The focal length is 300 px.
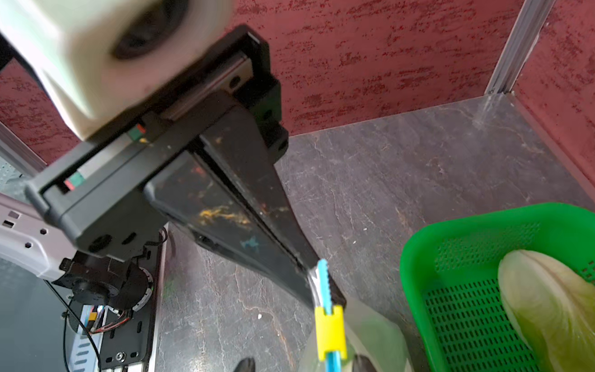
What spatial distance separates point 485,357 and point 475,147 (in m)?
0.35

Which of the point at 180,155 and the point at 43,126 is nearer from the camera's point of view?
the point at 180,155

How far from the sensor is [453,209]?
19.89 inches

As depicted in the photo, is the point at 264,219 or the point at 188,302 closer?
the point at 264,219

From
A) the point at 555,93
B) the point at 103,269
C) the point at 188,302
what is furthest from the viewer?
the point at 555,93

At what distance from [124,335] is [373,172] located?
1.561ft

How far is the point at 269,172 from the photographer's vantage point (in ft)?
0.37

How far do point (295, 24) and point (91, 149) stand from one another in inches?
19.53

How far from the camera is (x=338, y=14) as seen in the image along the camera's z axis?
533 millimetres

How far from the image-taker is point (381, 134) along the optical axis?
0.62 meters

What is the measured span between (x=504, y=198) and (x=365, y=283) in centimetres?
27.6

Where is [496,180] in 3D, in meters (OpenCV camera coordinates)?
(0.348, -0.008, 0.531)

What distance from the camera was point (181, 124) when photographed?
109 millimetres

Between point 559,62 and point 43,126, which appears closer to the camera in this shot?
point 559,62

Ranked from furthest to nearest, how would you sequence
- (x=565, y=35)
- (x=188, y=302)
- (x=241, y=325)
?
(x=565, y=35), (x=188, y=302), (x=241, y=325)

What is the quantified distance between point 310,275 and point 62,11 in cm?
9.0

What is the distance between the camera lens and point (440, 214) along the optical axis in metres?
0.50

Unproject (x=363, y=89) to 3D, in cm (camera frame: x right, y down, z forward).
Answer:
(14.0, -18.7, 65.4)

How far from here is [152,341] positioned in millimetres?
434

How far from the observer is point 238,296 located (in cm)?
46.0

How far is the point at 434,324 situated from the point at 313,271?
376 mm

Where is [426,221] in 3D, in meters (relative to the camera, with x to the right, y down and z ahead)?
(0.212, 0.055, 0.499)

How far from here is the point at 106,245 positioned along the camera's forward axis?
0.358 feet
